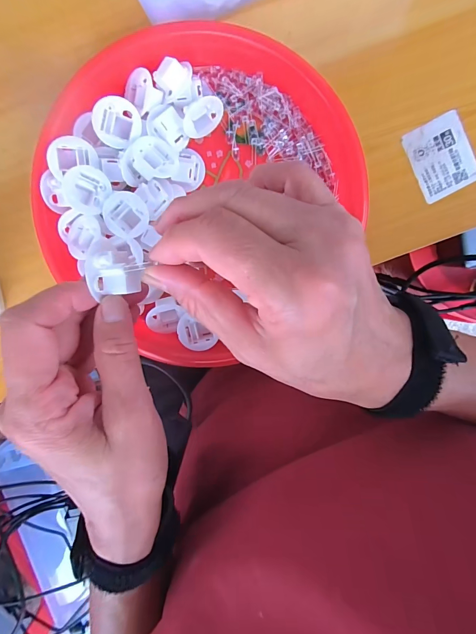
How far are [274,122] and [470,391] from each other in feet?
0.735

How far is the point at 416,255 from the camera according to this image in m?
0.436

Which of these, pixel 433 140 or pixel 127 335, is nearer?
pixel 127 335

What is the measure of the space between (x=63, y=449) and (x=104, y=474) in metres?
0.022

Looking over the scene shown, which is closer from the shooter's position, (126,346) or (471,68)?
(126,346)

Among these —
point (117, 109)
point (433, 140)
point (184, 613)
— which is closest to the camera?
point (184, 613)

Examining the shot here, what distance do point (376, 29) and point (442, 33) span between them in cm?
4.9

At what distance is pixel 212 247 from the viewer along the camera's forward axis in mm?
125

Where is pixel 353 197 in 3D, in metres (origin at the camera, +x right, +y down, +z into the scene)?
(0.088, -0.091, 0.256)

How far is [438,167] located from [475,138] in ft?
0.121

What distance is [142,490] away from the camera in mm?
172

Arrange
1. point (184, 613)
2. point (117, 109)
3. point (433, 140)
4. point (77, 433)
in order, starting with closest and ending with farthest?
point (77, 433), point (184, 613), point (117, 109), point (433, 140)

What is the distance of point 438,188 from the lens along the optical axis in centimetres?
27.4

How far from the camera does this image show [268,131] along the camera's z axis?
0.845 ft

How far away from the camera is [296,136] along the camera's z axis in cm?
25.9

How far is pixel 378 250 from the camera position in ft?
0.955

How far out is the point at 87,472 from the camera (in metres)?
0.158

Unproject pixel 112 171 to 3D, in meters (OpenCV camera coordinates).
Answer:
(-0.094, -0.109, 0.252)

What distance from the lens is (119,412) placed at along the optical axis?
0.527 ft

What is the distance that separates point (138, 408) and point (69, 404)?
0.030 metres

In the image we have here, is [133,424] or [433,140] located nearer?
[133,424]

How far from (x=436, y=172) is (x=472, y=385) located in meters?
0.183

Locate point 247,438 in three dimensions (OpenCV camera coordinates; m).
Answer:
(0.008, 0.093, 0.269)
